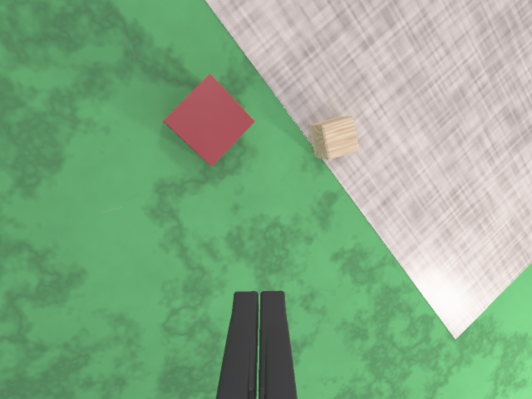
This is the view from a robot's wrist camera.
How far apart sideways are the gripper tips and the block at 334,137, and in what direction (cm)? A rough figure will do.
right: 6cm
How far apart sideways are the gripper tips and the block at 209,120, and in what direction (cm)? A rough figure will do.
left: 4cm
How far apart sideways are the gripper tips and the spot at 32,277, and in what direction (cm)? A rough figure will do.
left: 19cm
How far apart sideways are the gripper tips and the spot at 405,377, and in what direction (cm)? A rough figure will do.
right: 17cm
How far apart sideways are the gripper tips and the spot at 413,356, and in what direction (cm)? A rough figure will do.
right: 18cm
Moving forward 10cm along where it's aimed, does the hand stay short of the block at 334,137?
yes
